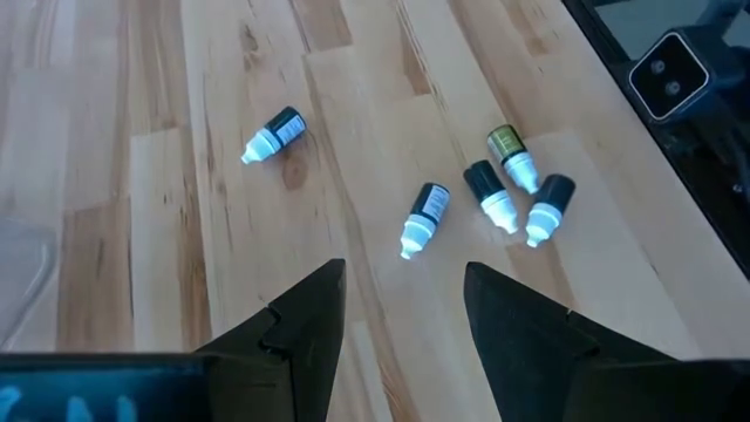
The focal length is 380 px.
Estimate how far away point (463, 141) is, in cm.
26.8
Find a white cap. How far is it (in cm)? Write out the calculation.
Location: (420, 227)
Edges: (404, 258), (425, 217)
Span in the image = sqrt((425 - 404)^2 + (258 - 217)^2) = 46 px
Actual span ≈ 2.8 cm
Distance = focal length * actual span / span in the image = 380 * 2.8 / 46 = 23.1 cm
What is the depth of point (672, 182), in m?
0.253
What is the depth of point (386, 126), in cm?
27.3
